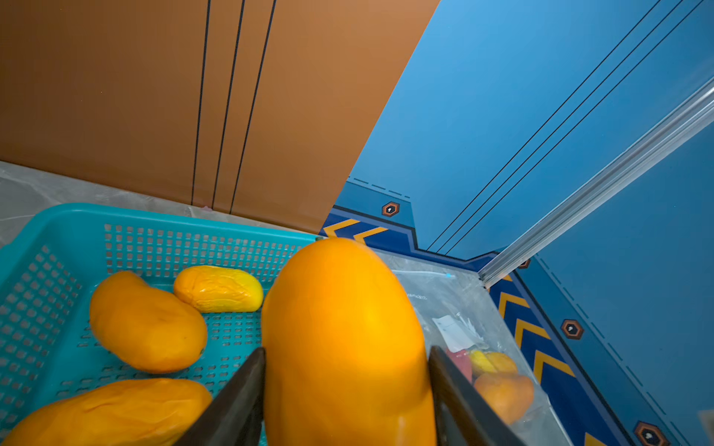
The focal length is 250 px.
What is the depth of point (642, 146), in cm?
55.5
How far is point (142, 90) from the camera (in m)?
0.364
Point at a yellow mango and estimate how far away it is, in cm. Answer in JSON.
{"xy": [214, 288], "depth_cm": 34.5}
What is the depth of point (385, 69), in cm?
39.2
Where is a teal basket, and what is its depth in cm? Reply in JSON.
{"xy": [80, 242], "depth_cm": 29.6}
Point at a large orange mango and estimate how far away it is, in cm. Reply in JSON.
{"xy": [348, 387], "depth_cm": 7.3}
